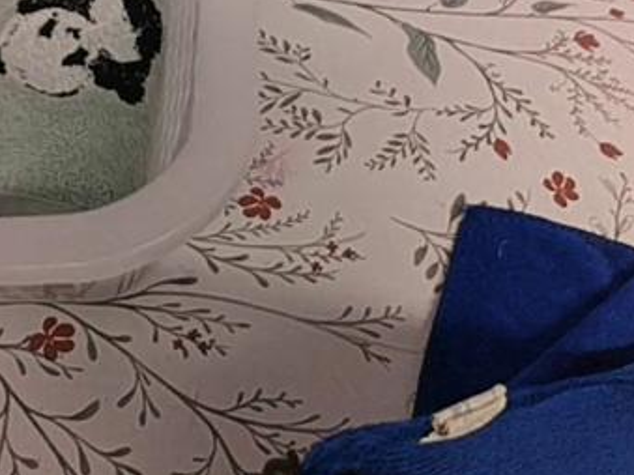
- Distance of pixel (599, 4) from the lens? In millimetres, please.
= 327
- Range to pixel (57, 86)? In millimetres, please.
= 180
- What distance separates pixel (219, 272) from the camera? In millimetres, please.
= 224
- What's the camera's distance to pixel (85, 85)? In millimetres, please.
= 184
